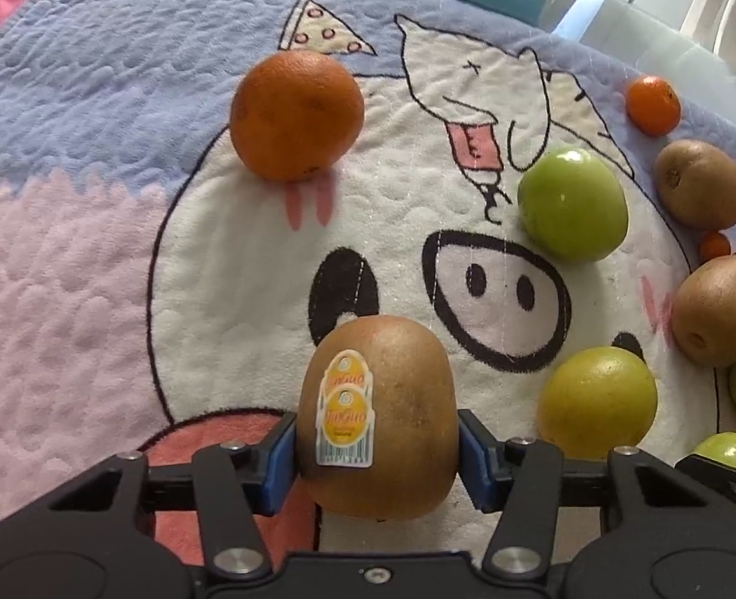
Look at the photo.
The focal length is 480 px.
Estimate the true distance between the yellow sticker near (346, 417) and the cartoon blanket near (25, 277). (in inches) Leave out the unit. 6.0
Is the cartoon blanket near (25, 277) more remote from the camera than the yellow sticker near (346, 417)? True or false? true
Is it more than 3 inches from the camera to the point at (308, 513)? True or false? true
What's the depth to the point at (50, 588)? (in inches) Leave out the unit. 1.8
i need the depth for the point at (517, 486)
(in inches) Leave out the unit. 3.2
What's the depth to the point at (186, 487)? (in inches) Leave out the unit. 3.6
